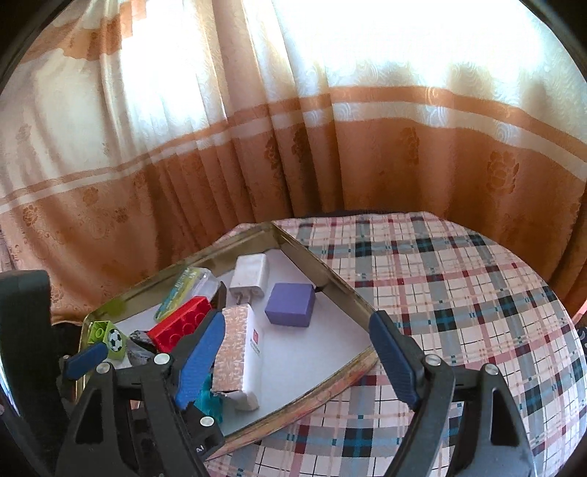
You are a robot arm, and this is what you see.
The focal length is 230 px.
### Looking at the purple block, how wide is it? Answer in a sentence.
Side to side, the width of the purple block is about 4.2 cm.

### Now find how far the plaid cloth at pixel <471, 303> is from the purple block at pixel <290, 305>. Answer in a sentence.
The real-world distance between the purple block at pixel <290, 305> and the plaid cloth at pixel <471, 303> is approximately 18.8 cm.

